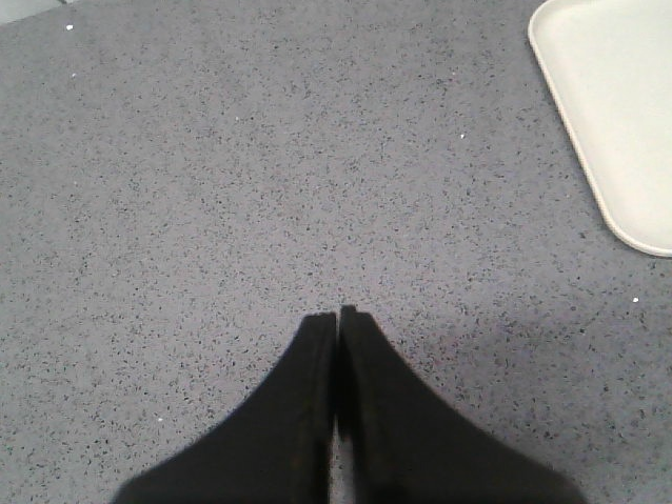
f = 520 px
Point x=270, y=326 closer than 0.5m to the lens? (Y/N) Y
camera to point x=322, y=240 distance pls 0.368m
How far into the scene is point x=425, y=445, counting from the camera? 0.068m
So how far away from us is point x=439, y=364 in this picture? 0.314m
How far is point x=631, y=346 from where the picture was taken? 0.292m
